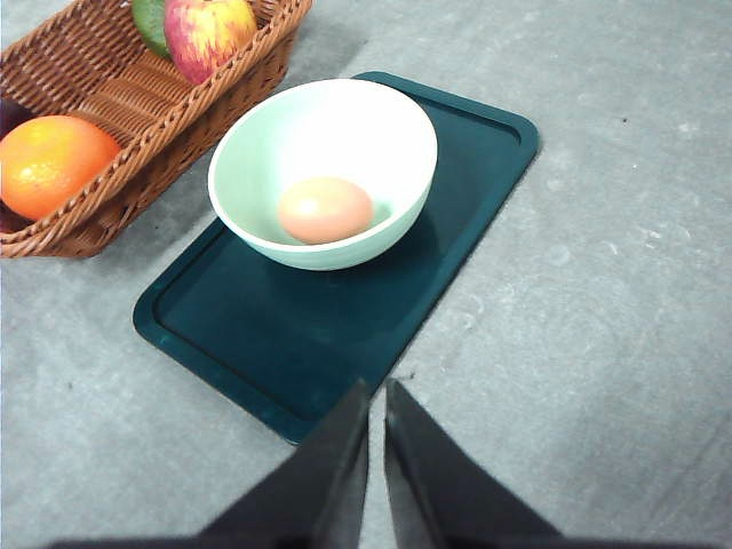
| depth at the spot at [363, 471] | 10.1 cm |
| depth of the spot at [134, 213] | 37.1 cm |
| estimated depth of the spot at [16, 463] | 28.9 cm |
